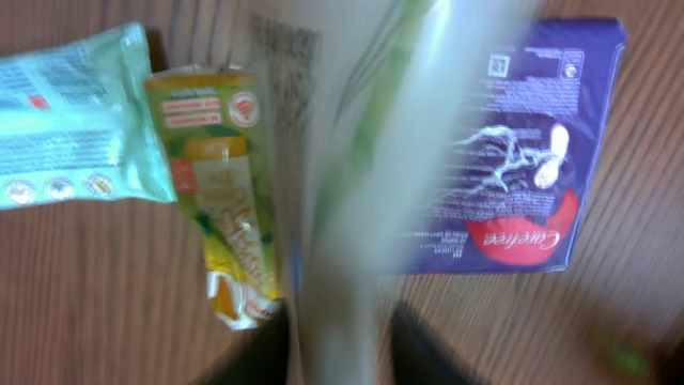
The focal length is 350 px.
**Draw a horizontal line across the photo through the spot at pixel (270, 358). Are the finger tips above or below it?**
Above.

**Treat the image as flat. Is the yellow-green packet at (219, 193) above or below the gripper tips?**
Above.

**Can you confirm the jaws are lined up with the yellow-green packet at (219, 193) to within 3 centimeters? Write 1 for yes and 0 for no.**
0

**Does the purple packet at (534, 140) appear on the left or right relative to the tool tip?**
Right.

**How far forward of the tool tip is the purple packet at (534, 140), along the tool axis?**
About 82 millimeters.

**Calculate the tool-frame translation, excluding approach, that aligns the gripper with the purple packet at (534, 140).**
Right 89 millimeters, up 26 millimeters.

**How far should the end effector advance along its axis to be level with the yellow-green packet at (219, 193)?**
About 67 millimeters.

